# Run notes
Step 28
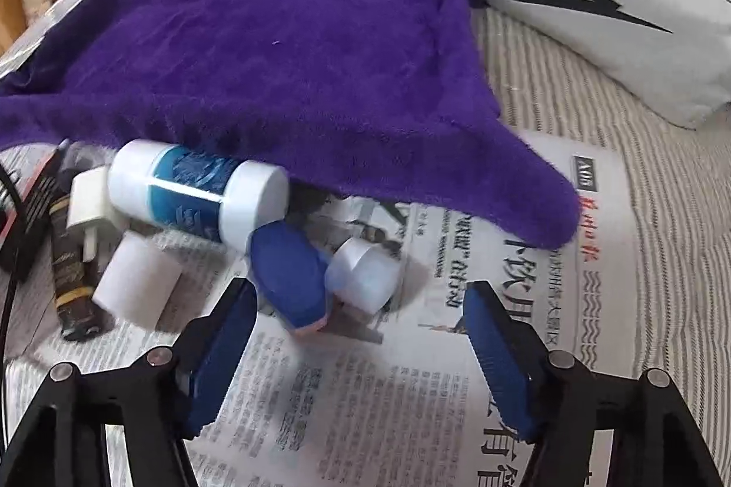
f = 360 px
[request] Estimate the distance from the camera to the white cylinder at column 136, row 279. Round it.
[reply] about 0.11 metres
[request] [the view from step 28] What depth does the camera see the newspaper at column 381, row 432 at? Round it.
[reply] about 0.11 metres
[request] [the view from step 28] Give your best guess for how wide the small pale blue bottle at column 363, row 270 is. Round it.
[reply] about 0.03 metres
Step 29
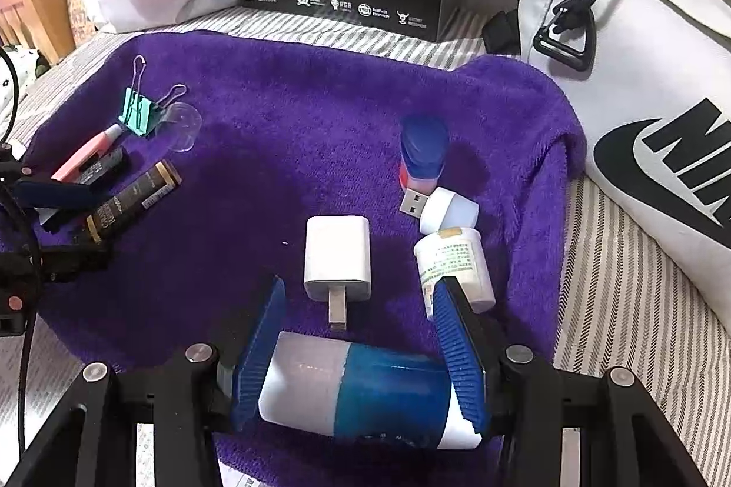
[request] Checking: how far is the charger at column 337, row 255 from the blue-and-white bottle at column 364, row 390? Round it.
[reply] about 0.05 metres
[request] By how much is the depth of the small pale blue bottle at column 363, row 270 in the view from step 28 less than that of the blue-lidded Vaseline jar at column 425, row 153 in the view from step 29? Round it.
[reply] 0.03 metres
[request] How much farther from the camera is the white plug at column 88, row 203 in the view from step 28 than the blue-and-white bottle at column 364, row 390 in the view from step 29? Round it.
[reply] 0.03 metres
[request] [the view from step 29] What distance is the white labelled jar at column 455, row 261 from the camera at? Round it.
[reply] about 0.13 metres
